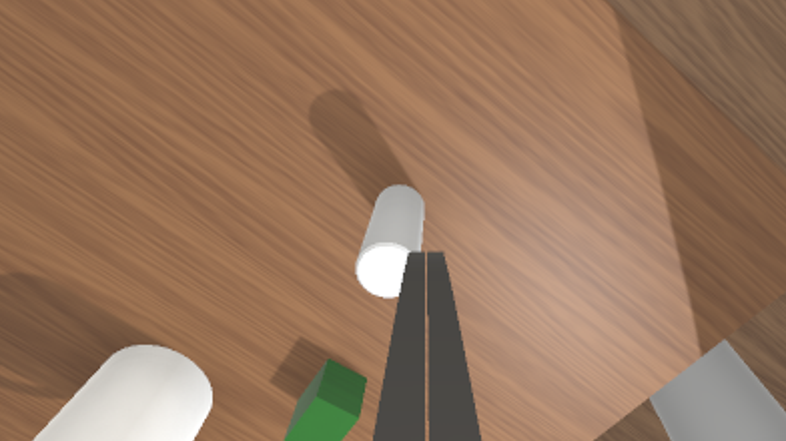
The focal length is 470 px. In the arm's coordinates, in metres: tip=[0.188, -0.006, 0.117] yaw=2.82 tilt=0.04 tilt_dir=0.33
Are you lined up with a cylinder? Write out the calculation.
Cylinder: at (389, 239)
Spot straight below the gripper: (433, 146)
Offset right in the image: about -0.018 m
Offset up in the image: about -0.024 m
Image right, in the arm's axes = (cos(yaw), sin(yaw)) = (cos(2.82), sin(2.82)) = (-0.949, 0.316)
Image up, in the arm's axes = (-sin(yaw), cos(yaw)) = (-0.316, -0.949)
Move = offset right * image right + offset up * image up = -0.018 * (-0.949, 0.316) + (-0.024) * (-0.316, -0.949) = (0.025, 0.017) m
Target = tip + move = (0.188, -0.006) + (0.025, 0.017) = (0.213, 0.011) m
Distance to move = sqrt(0.025^2 + 0.017^2) = 0.030 m
Lined up (within 0.02 m)? 0.030 >= 0.02, so no
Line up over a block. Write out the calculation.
Block: at (327, 409)
Spot straight below the gripper: (433, 146)
Offset right in the image: about -0.066 m
Offset up in the image: about -0.168 m
Image right, in the arm's axes = (cos(yaw), sin(yaw)) = (cos(2.82), sin(2.82)) = (-0.949, 0.316)
Image up, in the arm's axes = (-sin(yaw), cos(yaw)) = (-0.316, -0.949)
Move = offset right * image right + offset up * image up = -0.066 * (-0.949, 0.316) + (-0.168) * (-0.316, -0.949) = (0.116, 0.139) m
Target = tip + move = (0.188, -0.006) + (0.116, 0.139) = (0.304, 0.133) m
Distance to move = sqrt(0.116^2 + 0.139^2) = 0.181 m
Lined up to begin with (within 0.02 m)? 0.181 >= 0.02, so no
